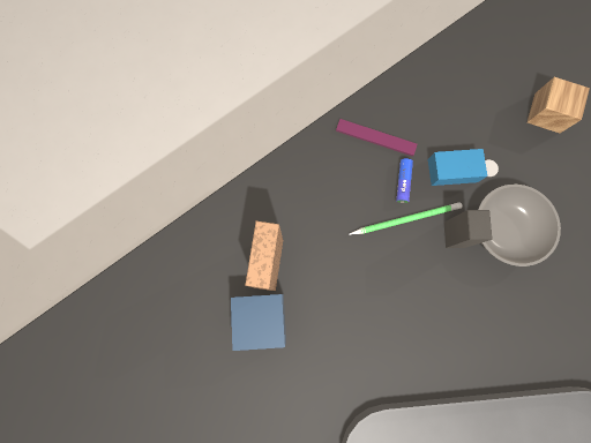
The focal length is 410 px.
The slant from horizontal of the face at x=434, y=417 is 0 degrees.
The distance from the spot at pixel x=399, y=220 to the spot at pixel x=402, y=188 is 3.7cm.
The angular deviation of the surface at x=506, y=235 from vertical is 90 degrees.
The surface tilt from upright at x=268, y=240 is 90 degrees.
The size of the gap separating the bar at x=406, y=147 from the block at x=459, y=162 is 1.8cm.
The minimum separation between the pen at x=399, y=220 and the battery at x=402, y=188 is 1.5cm.
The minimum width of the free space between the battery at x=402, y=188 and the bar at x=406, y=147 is 0.9cm.
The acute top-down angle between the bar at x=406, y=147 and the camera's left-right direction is 19 degrees.
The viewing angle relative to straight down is 11 degrees.
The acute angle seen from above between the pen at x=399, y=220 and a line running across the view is 15 degrees.
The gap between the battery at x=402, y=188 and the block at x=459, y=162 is 2.0cm.
